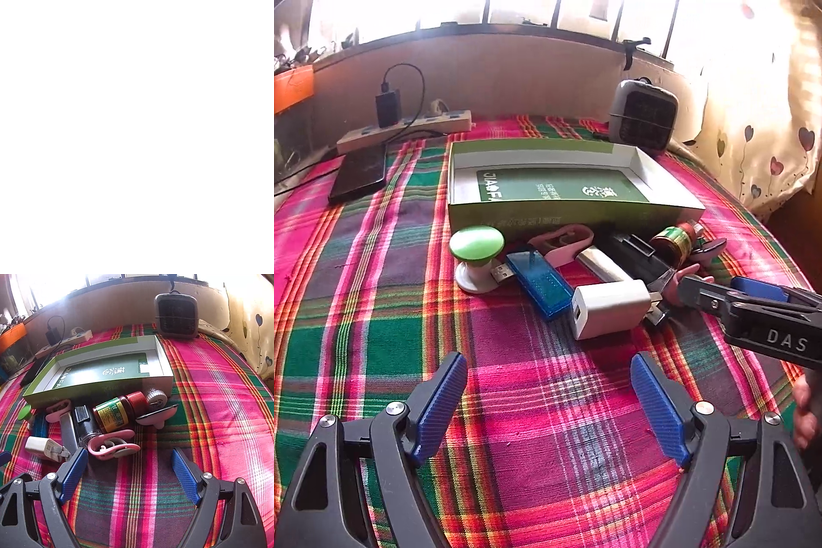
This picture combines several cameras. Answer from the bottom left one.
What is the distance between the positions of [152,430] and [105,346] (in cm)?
21.4

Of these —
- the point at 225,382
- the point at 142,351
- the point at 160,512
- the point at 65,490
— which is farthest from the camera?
the point at 142,351

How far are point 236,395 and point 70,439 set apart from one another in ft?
0.804

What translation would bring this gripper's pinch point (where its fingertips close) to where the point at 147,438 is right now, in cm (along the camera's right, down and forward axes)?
(2.0, -1.1, 0.9)

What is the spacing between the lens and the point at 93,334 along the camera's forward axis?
428mm

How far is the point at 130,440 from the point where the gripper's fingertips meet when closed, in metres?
0.014

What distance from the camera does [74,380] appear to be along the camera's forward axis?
0.731 ft

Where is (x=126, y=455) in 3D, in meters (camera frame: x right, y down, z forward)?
(-0.011, 0.046, 0.127)

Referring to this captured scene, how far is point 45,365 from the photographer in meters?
0.321

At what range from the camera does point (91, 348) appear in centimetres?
25.2

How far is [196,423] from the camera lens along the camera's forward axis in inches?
5.53

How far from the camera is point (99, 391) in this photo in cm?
16.4

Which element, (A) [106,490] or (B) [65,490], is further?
(A) [106,490]

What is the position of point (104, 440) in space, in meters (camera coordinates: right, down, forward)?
(-0.032, 0.030, 0.125)

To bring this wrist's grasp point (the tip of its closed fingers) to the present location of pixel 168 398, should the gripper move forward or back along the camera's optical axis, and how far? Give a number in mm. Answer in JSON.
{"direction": "forward", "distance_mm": 41}

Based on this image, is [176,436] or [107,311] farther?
[107,311]

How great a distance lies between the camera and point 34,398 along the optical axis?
165mm

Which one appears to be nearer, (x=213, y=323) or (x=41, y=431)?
(x=41, y=431)

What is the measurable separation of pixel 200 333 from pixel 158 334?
0.155m

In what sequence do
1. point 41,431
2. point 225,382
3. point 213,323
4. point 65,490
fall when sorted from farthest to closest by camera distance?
point 213,323 → point 225,382 → point 41,431 → point 65,490

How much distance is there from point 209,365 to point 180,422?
0.154 m

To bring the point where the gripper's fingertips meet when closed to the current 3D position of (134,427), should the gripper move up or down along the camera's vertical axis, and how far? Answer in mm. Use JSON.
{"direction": "up", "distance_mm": 23}

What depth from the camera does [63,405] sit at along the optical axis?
0.166 meters

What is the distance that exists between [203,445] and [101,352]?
0.861ft

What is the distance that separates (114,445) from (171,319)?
33.0 cm

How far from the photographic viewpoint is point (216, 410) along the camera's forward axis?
150 mm

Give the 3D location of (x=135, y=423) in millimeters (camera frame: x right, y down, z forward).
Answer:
(-2, 15, 150)
